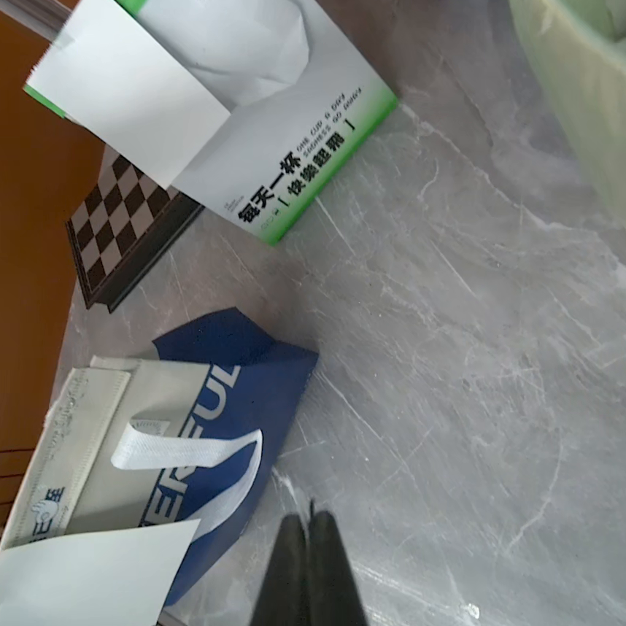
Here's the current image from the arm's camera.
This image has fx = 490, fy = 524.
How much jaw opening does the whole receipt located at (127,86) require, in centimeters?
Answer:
About 8.6 centimeters across.
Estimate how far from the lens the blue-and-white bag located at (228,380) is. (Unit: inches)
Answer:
Roughly 13.6 inches.
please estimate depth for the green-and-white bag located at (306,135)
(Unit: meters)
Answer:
Maybe 0.474 meters.
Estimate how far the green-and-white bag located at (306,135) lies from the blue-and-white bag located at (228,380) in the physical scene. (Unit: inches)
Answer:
About 9.3 inches apart.
